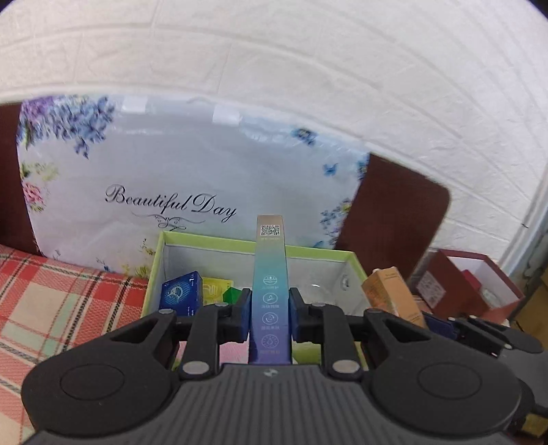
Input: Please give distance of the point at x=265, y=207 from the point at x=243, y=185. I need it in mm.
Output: 42 mm
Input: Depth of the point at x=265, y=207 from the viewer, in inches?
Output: 13 in
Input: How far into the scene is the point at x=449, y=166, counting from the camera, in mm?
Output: 353 mm
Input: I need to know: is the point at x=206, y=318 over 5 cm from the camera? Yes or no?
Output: yes
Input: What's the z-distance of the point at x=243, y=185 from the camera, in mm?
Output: 297 mm
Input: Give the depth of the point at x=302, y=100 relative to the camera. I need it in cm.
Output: 27 cm
